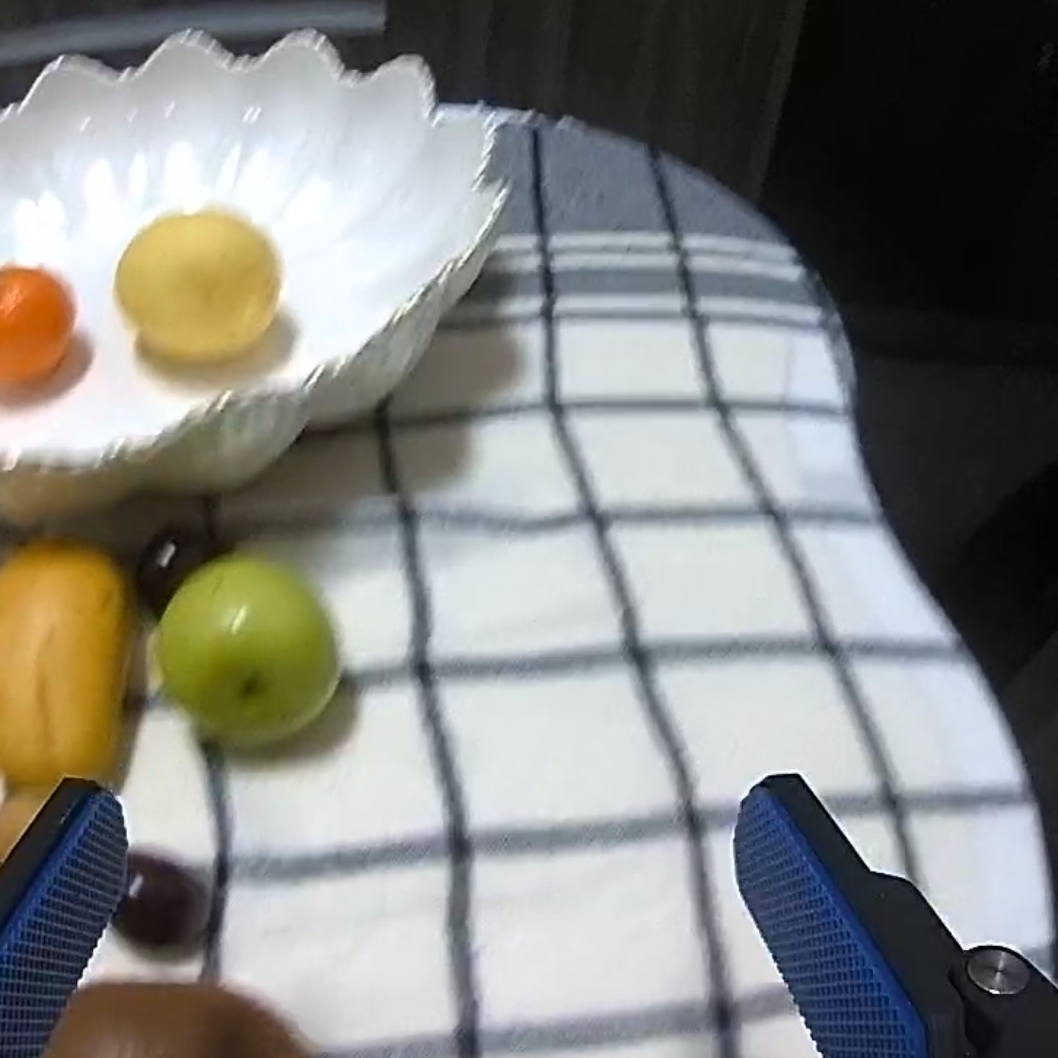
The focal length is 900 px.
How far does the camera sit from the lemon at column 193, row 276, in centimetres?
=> About 28.3cm
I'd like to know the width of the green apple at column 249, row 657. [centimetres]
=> About 4.4cm
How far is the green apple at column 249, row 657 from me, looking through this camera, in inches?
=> About 8.4in
